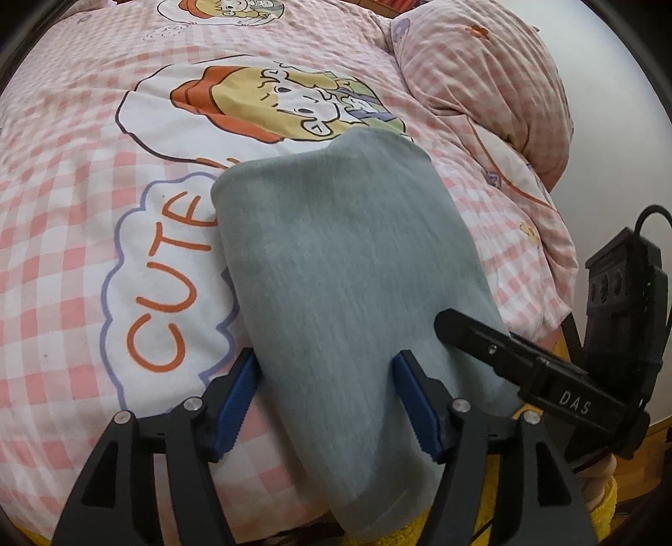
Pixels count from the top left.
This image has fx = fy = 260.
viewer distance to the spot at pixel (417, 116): 31.7 centimetres
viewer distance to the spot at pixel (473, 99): 30.8 centimetres
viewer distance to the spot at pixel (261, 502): 8.5 centimetres
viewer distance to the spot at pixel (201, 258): 11.8 centimetres
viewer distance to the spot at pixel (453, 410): 6.9 centimetres
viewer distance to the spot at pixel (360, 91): 28.1 centimetres
